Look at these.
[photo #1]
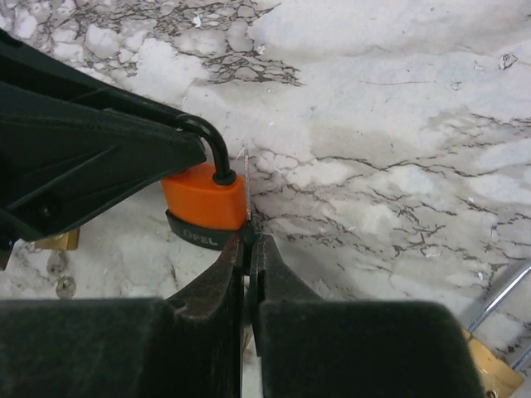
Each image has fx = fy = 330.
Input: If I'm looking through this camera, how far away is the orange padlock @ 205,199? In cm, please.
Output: Depth: 15.2 cm.
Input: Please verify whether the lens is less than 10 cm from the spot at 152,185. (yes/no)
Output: no
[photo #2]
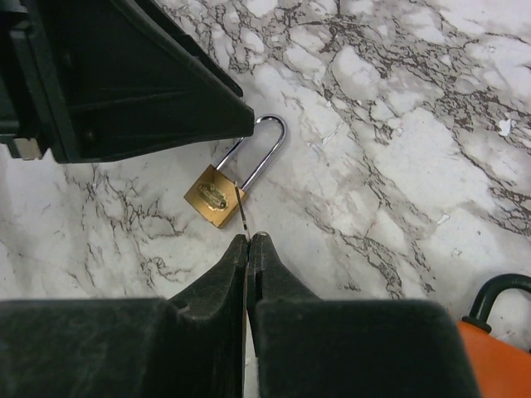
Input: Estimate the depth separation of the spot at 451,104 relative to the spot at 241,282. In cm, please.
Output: Just about 8.0 cm.
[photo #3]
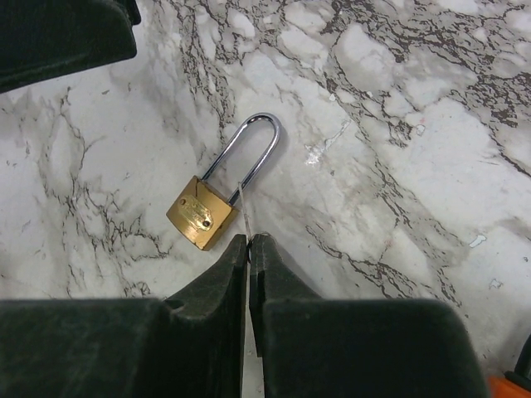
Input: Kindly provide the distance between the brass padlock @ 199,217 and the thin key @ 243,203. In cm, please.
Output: I get 2.2 cm.
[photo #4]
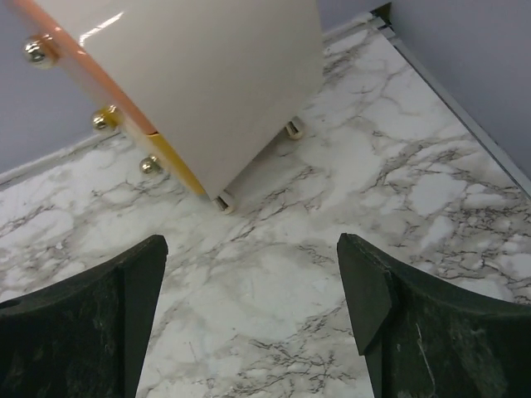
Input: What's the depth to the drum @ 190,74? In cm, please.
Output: 21.4 cm or so.
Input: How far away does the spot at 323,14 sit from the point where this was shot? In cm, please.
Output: Approximately 47.9 cm.
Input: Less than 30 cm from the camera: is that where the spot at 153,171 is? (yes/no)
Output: no
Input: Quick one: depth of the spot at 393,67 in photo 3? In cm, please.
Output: 15.2 cm from the camera.
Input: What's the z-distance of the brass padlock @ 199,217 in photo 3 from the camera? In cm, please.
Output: Estimated at 15.9 cm.
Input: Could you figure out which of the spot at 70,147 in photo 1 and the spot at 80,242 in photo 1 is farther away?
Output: the spot at 80,242 in photo 1
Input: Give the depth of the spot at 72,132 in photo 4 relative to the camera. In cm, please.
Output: The depth is 50.6 cm.
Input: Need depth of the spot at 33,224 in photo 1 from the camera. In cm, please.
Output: I'd say 13.4 cm.
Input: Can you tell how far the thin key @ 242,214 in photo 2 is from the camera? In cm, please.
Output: Maybe 18.9 cm.
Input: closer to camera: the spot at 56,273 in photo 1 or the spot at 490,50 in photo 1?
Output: The spot at 490,50 in photo 1, by the look of it.
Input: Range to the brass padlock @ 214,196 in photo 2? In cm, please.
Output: Somewhere near 18.7 cm.
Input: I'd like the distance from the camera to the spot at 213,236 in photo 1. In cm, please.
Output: It's roughly 16.7 cm from the lens.
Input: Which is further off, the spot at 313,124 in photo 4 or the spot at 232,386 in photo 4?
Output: It's the spot at 313,124 in photo 4.
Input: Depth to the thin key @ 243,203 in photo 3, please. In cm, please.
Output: Close to 16.4 cm.
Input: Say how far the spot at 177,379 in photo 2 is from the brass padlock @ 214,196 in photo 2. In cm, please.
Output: I get 15.5 cm.
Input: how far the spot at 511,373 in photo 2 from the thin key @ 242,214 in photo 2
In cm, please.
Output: Approximately 13.9 cm.
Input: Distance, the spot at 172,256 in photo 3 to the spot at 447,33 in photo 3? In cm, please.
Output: 17.1 cm
